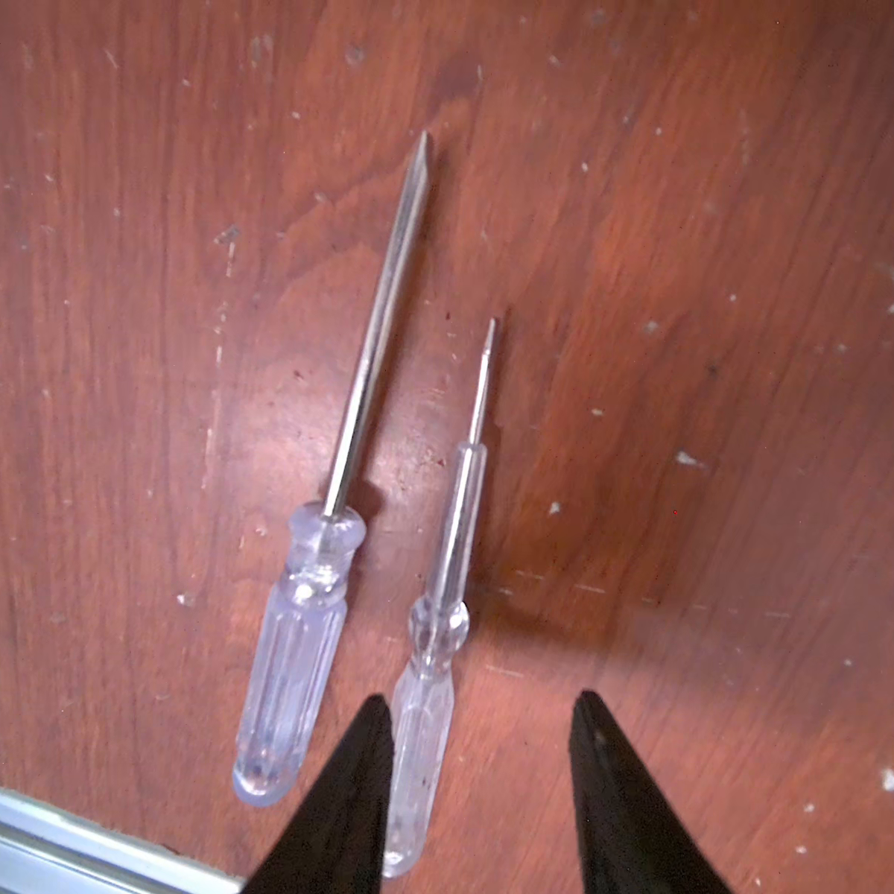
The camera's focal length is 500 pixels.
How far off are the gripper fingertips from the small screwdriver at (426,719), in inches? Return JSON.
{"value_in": 1.2}
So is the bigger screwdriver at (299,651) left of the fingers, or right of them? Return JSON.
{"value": "left"}
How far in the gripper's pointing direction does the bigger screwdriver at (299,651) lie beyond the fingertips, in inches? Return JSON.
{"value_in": 0.8}
